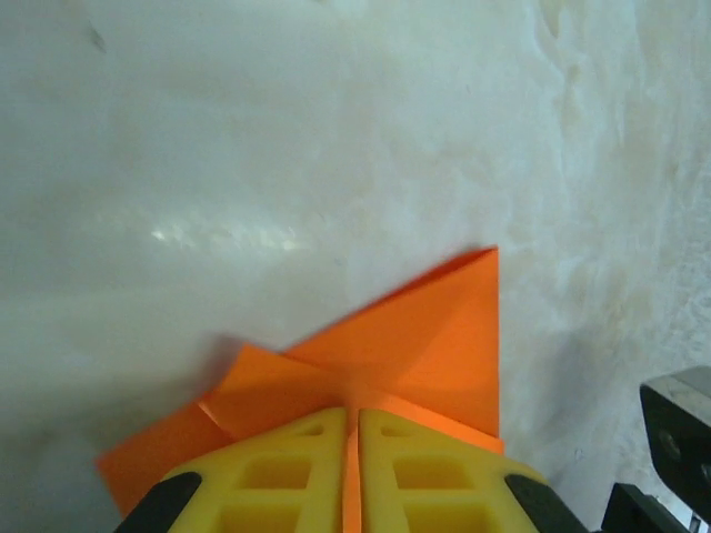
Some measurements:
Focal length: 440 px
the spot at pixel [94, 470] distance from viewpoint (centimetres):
6.4
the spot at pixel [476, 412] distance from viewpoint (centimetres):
12.2
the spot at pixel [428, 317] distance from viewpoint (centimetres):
10.5
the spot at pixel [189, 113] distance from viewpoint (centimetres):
6.4
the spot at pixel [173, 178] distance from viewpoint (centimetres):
6.4
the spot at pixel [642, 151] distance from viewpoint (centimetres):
19.0
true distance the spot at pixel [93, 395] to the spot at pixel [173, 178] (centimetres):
3.3
